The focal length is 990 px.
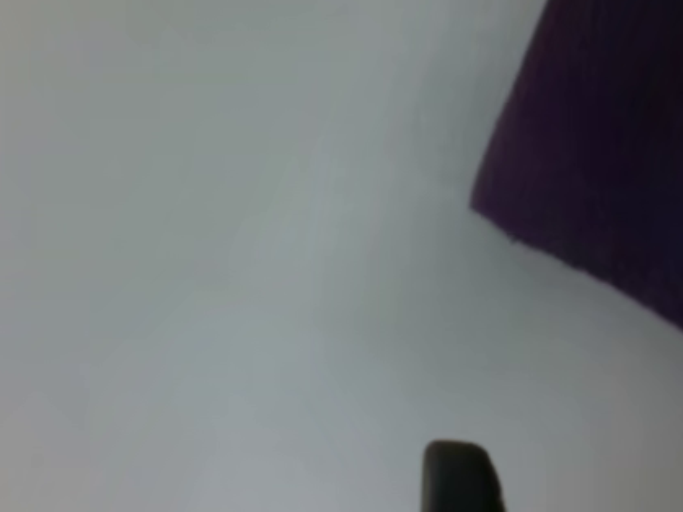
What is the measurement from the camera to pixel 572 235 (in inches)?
9.40

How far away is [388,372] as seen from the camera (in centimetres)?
26.0

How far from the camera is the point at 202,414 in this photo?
0.871 feet

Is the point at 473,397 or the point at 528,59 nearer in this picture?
the point at 528,59

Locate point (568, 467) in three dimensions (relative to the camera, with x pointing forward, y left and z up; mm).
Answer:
(259, -58, -54)

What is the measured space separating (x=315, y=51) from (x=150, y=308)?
81 millimetres

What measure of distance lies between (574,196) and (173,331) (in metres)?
0.109

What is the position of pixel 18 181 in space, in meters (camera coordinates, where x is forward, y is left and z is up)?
(0.263, 0.087, 0.020)

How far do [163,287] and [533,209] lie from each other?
9.8 centimetres

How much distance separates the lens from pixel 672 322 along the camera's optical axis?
0.242m

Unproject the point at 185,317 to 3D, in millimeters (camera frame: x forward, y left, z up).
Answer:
(263, 42, -16)

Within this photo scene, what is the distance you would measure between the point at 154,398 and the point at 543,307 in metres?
0.105

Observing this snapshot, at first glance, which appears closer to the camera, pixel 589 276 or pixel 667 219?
pixel 667 219

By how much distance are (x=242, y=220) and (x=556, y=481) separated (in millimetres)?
105

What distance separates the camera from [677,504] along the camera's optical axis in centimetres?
25.8

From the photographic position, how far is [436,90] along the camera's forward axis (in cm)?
25.2

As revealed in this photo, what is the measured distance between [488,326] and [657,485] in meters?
0.058

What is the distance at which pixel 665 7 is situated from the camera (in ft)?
0.730

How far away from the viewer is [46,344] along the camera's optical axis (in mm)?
267

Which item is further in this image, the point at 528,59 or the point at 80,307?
the point at 80,307

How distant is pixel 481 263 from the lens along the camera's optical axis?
0.256m
